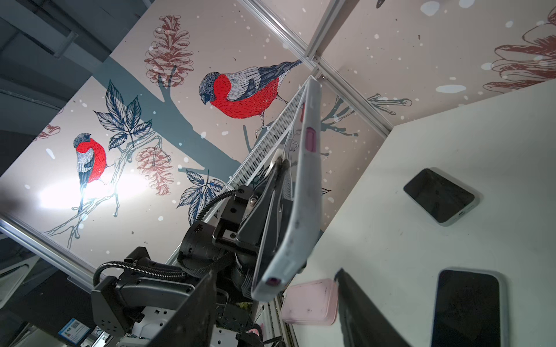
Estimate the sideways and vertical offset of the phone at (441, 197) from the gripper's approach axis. 0.325 m to the right / 0.129 m down
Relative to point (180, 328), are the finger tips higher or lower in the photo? higher
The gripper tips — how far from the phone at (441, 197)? 0.440 m
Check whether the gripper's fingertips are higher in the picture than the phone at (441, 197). no
